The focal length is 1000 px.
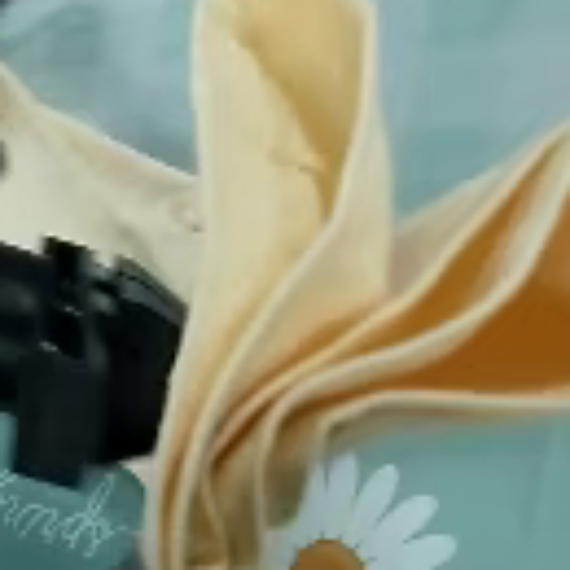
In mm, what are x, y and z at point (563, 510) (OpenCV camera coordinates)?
(108, 88, 400)

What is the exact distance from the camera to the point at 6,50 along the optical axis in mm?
620

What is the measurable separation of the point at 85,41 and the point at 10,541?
29.1cm

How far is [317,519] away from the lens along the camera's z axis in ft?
1.469

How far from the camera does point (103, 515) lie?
509 mm

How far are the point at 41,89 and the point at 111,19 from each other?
0.059 metres

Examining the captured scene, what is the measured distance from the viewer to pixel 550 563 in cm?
39.8

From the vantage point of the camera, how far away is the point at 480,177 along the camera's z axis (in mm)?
449

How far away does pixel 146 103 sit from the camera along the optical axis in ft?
1.825

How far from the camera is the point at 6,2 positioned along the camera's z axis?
0.630m

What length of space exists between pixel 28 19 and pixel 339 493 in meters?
0.357

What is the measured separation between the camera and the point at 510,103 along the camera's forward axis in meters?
0.449

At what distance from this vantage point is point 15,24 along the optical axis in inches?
24.51

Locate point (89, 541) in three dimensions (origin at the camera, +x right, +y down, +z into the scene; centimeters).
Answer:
(-10.2, 13.4, 51.1)

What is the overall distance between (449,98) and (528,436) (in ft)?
0.503

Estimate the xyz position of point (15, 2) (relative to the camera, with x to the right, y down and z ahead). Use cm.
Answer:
(-16.7, -17.6, 62.7)

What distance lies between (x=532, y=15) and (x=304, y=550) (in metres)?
0.251

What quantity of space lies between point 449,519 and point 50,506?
0.738ft
